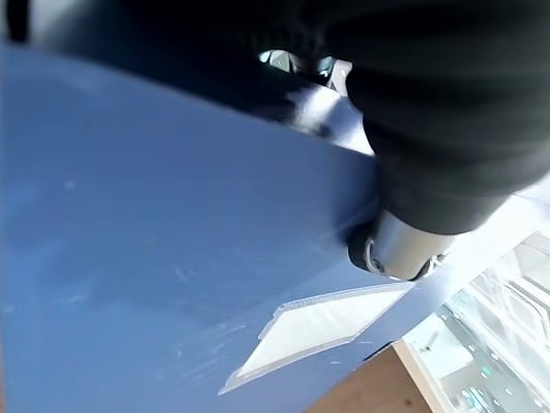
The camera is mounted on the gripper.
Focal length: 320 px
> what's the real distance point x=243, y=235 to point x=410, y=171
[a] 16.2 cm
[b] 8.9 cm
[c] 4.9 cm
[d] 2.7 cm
[c]
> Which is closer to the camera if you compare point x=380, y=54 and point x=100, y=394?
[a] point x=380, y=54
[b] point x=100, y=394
[a]
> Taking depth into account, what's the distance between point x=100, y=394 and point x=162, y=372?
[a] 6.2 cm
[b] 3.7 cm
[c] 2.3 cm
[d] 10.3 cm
[c]
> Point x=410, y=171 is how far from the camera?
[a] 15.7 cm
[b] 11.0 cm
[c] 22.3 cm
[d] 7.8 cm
[d]
